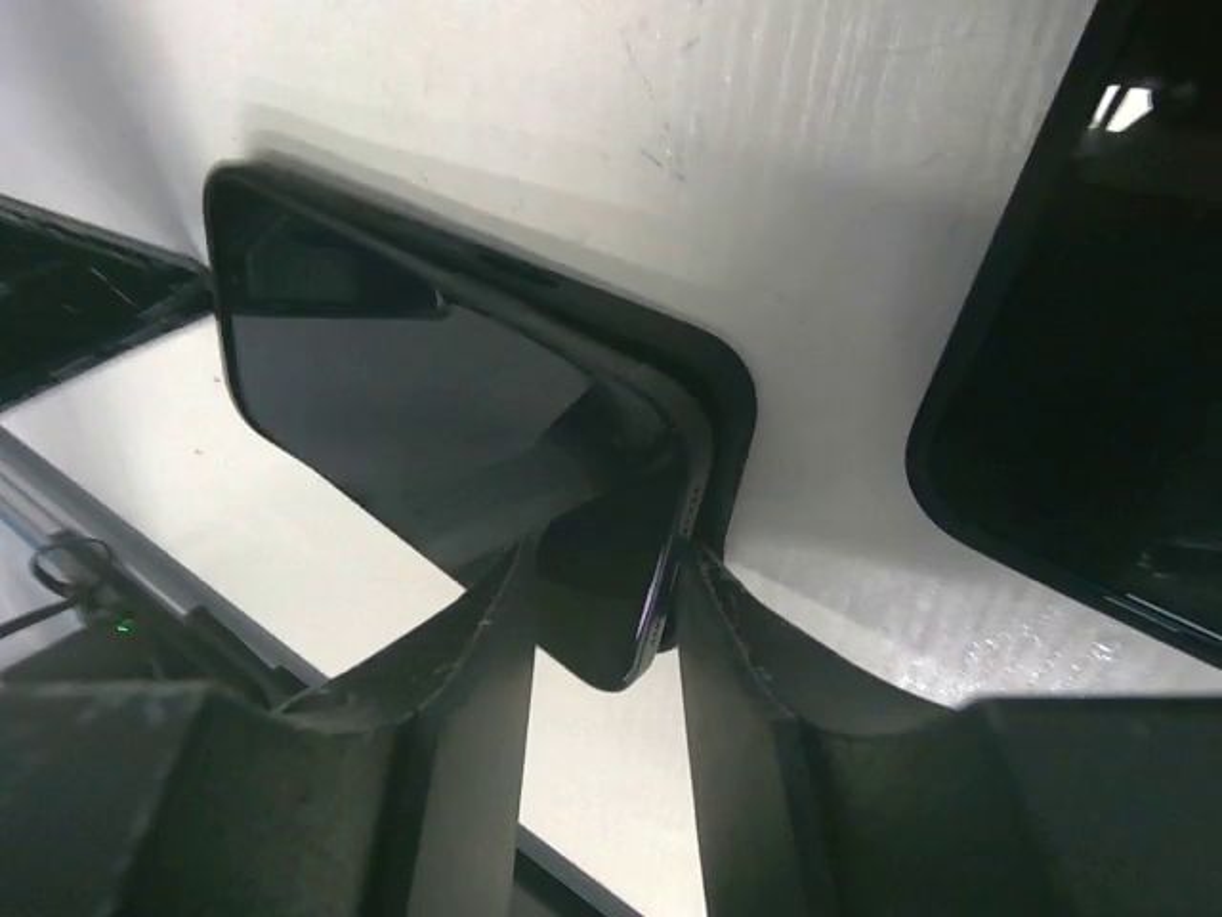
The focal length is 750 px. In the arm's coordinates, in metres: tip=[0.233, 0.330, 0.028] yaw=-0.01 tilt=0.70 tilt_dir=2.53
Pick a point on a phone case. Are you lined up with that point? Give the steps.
Phone case: pixel (736, 409)
Going straight down, the gripper lands at: (606, 556)
Offset right in the image ≈ 0.022 m
Offset up in the image ≈ 0.034 m
Image right, in the arm's axes = (cos(yaw), sin(yaw)) = (cos(-0.01), sin(-0.01)) = (1.000, -0.010)
Image up, in the arm's axes = (-sin(yaw), cos(yaw)) = (0.010, 1.000)
Move = offset right × image right + offset up × image up = 0.022 × (1.000, -0.010) + 0.034 × (0.010, 1.000) = (0.022, 0.034) m
Goal = tip + move = (0.233, 0.330) + (0.022, 0.034) = (0.255, 0.364) m
Length of the move = √(0.022² + 0.034²) = 0.040 m
Lined up (within 0.02 m)? 0.040 ≥ 0.02, so no
